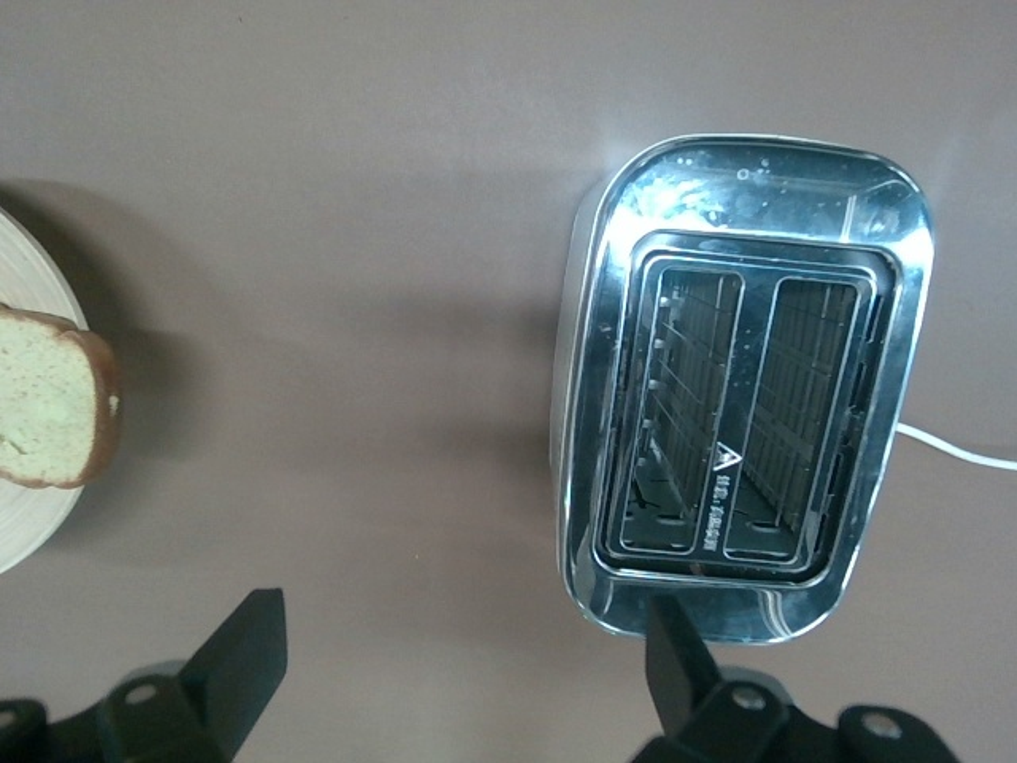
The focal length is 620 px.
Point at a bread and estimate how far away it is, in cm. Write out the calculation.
Position in the image: (58, 366)
Edges: (60, 318), (60, 487)
Apparent size = 487 − 318 = 169 px
Physical size ≈ 12.2 cm
Depth = focal length × physical size ÷ apparent size = 620 × 12.2 ÷ 169 = 44.8 cm
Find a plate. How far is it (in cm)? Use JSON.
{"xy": [34, 285], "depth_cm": 43.6}
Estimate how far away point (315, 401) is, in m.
0.480
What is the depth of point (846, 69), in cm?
41.1
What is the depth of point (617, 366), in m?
0.282
